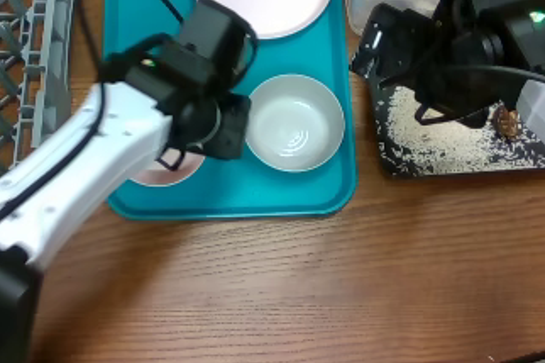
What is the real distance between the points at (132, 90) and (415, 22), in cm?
27.2
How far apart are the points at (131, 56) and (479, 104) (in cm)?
31.8
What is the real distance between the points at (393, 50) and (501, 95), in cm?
15.2
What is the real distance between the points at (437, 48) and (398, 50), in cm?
4.6
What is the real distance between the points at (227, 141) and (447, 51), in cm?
23.5
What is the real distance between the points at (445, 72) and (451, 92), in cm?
3.3
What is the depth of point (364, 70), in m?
0.700
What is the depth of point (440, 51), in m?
0.638
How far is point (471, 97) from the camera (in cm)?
68.9
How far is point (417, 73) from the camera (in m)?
0.675
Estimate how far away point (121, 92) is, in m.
0.570
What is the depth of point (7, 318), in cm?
41.8
